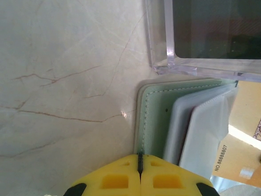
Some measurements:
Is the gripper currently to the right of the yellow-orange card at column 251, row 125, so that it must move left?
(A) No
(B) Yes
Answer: (A)
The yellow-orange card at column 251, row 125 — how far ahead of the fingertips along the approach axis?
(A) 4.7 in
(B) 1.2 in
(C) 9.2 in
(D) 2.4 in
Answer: (B)
